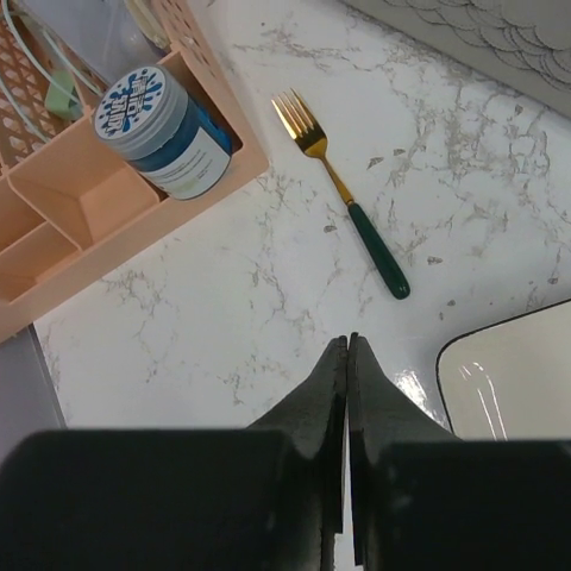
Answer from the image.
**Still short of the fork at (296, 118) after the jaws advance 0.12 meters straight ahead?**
yes

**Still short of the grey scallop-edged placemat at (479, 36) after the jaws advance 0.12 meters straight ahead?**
yes

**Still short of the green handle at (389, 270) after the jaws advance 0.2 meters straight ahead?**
no

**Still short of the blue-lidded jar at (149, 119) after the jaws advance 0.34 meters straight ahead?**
no

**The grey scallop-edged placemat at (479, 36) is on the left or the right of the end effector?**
right

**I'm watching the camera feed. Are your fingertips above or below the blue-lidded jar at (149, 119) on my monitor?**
below

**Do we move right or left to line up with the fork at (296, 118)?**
left

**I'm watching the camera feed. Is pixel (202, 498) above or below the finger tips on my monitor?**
below

